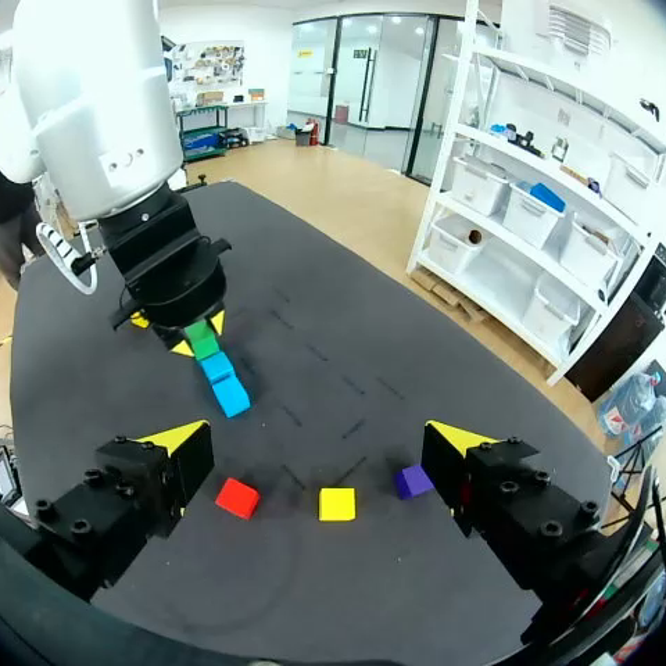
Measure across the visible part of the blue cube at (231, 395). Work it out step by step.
True size ≈ 4.1 cm
Opposite edges: (223, 379), (240, 413)
Size in pixels = √((240 − 223)² + (413 − 379)²) = 38 px
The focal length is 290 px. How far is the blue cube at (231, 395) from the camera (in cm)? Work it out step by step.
Depth = focal length × true size / size in pixels = 290 × 4.1 / 38 = 31.3 cm
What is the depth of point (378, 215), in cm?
223.9
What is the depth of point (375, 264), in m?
1.78
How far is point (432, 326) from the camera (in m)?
0.44
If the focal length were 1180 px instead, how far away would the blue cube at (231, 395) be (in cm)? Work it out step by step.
Depth = focal length × true size / size in pixels = 1180 × 4.1 / 38 = 127.3 cm
